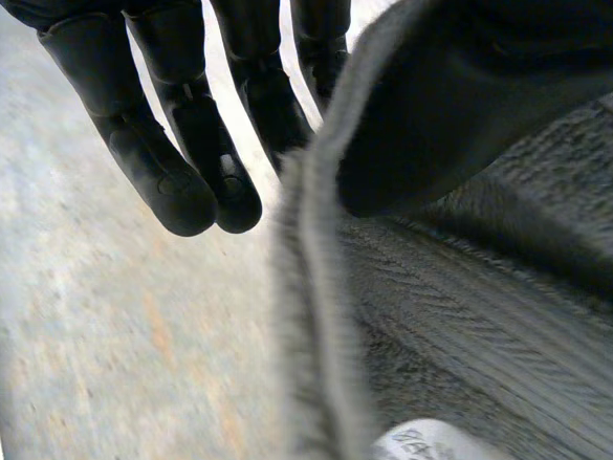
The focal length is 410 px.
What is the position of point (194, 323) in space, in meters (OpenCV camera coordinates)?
(-0.156, 0.130, 0.567)

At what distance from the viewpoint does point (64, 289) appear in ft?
1.937

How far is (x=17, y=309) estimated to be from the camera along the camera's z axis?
1.899 ft

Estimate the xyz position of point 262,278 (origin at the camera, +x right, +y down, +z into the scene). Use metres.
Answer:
(-0.064, 0.070, 0.593)

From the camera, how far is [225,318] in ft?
1.869

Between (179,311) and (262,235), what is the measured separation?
0.162 metres

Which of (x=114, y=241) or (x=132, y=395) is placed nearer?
(x=132, y=395)

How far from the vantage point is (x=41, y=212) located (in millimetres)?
643

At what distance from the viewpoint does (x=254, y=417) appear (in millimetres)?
519

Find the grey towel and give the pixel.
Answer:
(489, 320)

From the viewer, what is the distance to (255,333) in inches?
22.12

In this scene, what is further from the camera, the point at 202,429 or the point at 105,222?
the point at 105,222

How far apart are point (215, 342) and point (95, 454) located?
0.646ft

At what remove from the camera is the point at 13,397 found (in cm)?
53.0

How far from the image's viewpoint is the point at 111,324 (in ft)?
1.860

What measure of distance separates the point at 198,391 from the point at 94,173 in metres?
0.390

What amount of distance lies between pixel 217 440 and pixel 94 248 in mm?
332

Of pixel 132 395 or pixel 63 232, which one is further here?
pixel 63 232
